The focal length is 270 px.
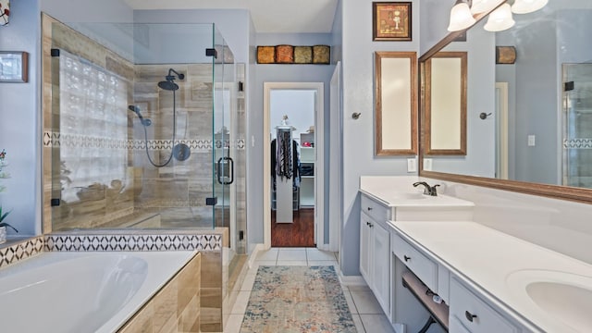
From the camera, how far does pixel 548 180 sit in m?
1.18

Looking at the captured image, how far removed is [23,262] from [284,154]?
374 centimetres

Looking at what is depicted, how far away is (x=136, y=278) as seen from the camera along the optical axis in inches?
59.0

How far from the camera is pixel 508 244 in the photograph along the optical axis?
1.22 meters

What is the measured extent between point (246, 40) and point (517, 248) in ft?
9.53

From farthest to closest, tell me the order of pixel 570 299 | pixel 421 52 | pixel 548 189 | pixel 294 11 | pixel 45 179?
pixel 294 11 → pixel 421 52 → pixel 45 179 → pixel 548 189 → pixel 570 299

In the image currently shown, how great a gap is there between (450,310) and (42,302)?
74.7 inches

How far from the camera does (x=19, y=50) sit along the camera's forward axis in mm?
1638

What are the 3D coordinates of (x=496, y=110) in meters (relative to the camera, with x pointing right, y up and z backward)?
(1.16, 0.32, -1.54)

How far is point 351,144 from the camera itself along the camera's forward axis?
96.4 inches

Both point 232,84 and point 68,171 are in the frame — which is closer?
point 68,171

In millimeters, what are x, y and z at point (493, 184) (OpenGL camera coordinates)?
(1125, -103, -1519)

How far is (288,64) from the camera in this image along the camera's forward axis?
333 cm

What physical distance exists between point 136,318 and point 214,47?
201 centimetres

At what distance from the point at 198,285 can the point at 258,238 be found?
166 cm

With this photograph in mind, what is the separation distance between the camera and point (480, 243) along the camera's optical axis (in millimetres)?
1218

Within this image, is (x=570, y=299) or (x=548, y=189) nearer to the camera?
(x=570, y=299)

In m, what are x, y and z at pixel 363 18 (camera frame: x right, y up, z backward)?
(0.62, 1.36, -2.45)

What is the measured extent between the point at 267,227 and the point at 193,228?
1.54 metres

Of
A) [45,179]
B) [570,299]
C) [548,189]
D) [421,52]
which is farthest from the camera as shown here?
[421,52]

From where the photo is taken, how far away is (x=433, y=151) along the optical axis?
2.27 metres

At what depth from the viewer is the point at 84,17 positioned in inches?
86.1

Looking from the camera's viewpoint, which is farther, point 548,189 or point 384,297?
point 384,297
